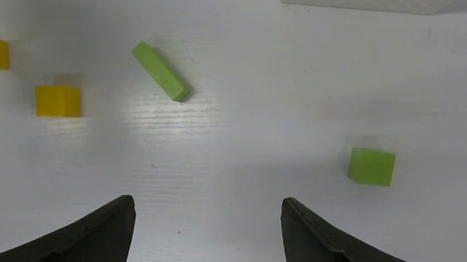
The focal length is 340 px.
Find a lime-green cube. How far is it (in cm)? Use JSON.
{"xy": [371, 166], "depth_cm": 25.2}
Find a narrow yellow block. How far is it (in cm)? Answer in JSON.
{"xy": [56, 101], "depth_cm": 27.2}
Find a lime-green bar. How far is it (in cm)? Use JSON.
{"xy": [154, 64], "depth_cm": 26.0}
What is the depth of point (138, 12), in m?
0.28
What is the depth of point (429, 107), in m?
0.27
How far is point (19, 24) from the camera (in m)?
0.29
